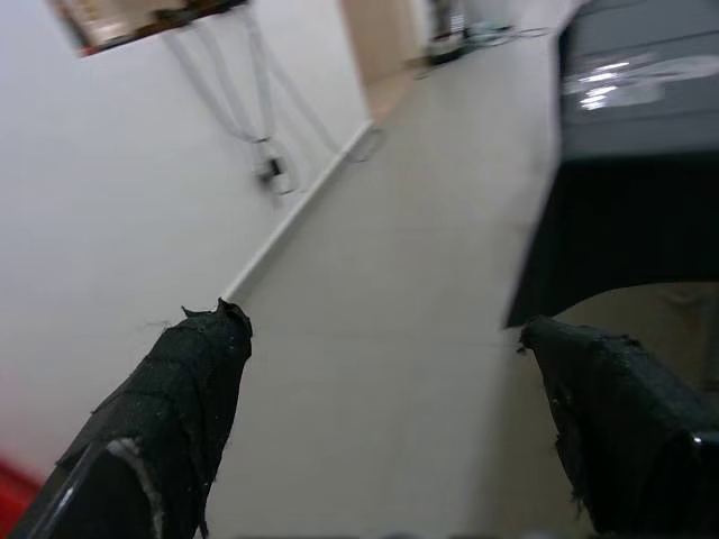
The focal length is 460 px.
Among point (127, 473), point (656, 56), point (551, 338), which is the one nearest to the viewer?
point (127, 473)

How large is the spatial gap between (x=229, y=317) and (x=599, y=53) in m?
0.556

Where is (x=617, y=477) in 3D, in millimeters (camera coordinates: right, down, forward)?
(40, 33, 72)

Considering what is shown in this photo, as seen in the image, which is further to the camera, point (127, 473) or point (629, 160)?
point (629, 160)

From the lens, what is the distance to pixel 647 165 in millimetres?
307

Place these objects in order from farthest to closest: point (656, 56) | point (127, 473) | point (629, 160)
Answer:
1. point (656, 56)
2. point (629, 160)
3. point (127, 473)

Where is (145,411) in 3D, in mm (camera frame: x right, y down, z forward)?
(-30, 20, 64)

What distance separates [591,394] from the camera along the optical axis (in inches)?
3.10

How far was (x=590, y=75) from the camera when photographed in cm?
45.7

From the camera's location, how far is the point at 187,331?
0.085 meters

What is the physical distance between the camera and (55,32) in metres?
0.945

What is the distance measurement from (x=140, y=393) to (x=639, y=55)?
1.820ft

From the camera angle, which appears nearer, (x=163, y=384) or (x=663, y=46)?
(x=163, y=384)

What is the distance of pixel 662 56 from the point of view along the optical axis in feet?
1.456

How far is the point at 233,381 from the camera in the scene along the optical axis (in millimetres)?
91

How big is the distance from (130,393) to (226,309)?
3.3 cm

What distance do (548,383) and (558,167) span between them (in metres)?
0.279

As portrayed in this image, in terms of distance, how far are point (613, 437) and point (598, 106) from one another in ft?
1.311

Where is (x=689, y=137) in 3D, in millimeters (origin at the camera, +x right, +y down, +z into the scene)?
(224, -90, 316)

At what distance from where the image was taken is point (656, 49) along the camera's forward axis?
1.524 feet

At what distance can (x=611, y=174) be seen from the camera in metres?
0.317

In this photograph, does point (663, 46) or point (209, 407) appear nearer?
point (209, 407)

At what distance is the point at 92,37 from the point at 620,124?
112.1cm
